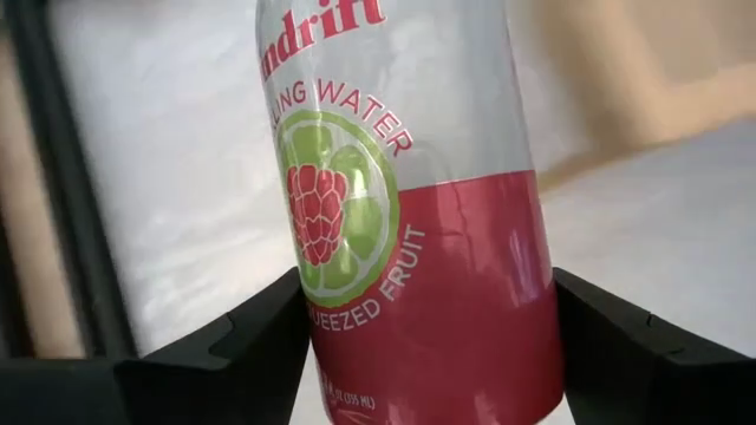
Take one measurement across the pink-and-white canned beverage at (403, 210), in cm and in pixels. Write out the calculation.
Actual span ≈ 5.3 cm
Endpoints: (293, 230), (535, 187)
Apparent span = √((535 - 293)² + (230 - 187)²) = 246 px
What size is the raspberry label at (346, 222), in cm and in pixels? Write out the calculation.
Actual span ≈ 3.6 cm
Endpoints: (326, 112), (360, 294)
Apparent span = √((360 - 326)² + (294 - 112)²) = 185 px
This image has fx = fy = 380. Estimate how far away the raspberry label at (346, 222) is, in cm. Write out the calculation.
Distance from the camera = focal length × actual span / apparent span = 380 × 3.6 / 185 = 7.4 cm
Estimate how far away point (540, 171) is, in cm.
29.8
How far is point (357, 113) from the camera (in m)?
0.07
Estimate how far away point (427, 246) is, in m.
0.07
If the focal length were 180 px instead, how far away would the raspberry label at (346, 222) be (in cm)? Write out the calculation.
Distance from the camera = focal length × actual span / apparent span = 180 × 3.6 / 185 = 3.5 cm
